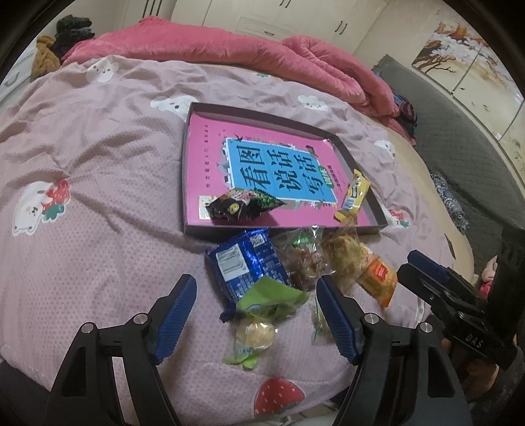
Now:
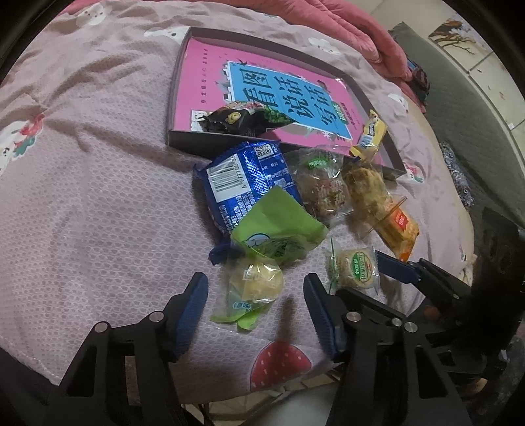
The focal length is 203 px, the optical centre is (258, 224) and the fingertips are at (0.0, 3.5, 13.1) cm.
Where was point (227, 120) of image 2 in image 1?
[229, 210]
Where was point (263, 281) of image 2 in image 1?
[260, 334]
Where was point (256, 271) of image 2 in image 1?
[255, 327]
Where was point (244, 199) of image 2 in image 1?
[244, 278]
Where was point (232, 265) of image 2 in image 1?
[237, 323]
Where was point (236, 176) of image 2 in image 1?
[237, 261]
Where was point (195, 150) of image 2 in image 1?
[205, 236]
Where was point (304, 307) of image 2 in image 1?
[295, 350]
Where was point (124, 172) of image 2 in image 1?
[151, 253]
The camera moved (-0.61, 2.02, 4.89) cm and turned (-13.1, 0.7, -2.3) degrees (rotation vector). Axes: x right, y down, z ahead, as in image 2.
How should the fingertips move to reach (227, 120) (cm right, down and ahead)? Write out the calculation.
Same point in image 1: (229, 210)
Lens distortion: too large to triangulate
Estimated depth ≈ 13.4 cm
Right of the camera ≈ -2.3 cm
Down from the camera ≈ -7.7 cm
Offset = (right, down, depth) − fingertips = (-2.3, -7.7, 13.4) − (0.0, 3.5, 13.1) = (-2.3, -11.2, 0.3) cm
If I closed now, would that point be between the fingertips? no
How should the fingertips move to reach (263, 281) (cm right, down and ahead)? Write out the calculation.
Same point in image 1: (260, 334)
Lens distortion: too large to triangulate
Estimated depth ≈ 11.4 cm
Right of the camera = (x − centre x) × depth / focal length = (263 − 258) × 11.4 / 203 = 0.3 cm
Down from the camera = (y − centre y) × depth / focal length = (281 − 224) × 11.4 / 203 = 3.2 cm
Offset = (right, down, depth) − fingertips = (0.3, 3.2, 11.4) − (0.0, 3.5, 13.1) = (0.3, -0.3, -1.7) cm
If I closed now, would that point be between the fingertips? yes
